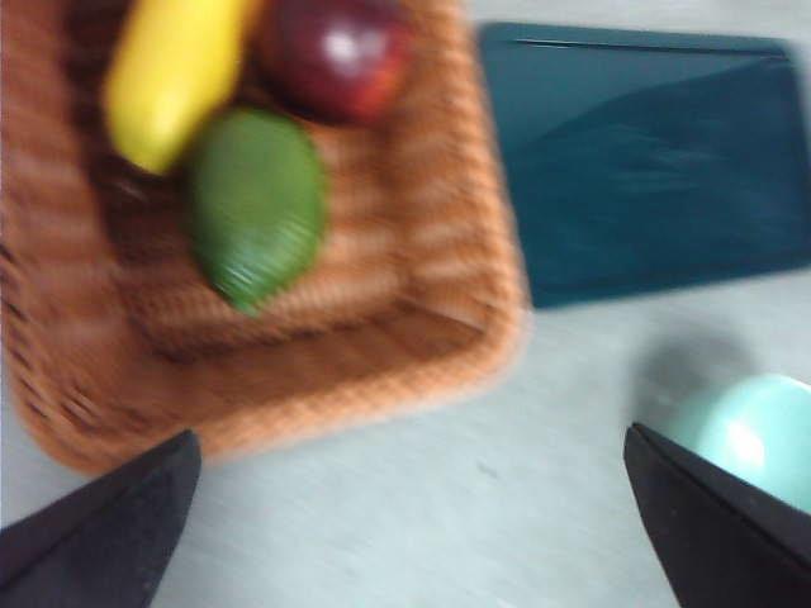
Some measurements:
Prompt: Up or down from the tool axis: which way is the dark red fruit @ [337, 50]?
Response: Up.

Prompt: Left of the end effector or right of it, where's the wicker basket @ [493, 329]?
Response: Right.

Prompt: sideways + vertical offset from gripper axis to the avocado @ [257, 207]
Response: Left by 6.4 centimeters, then up by 2.7 centimeters.

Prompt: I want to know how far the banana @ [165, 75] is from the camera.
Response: About 23.4 centimeters.

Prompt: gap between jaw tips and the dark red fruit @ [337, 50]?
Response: About 17.9 centimeters.

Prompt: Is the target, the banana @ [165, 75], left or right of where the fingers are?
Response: Left.

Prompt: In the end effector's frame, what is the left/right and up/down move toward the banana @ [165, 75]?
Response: Left by 10.2 centimeters, then up by 7.6 centimeters.

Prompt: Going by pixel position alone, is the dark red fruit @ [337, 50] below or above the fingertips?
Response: Above.

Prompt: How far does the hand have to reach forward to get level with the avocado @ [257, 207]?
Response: About 12.4 centimeters.

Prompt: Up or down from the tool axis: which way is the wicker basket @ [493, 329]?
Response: Down.

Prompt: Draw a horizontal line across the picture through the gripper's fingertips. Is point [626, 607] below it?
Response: Yes.

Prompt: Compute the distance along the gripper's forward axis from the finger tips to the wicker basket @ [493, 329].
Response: About 13.1 centimeters.

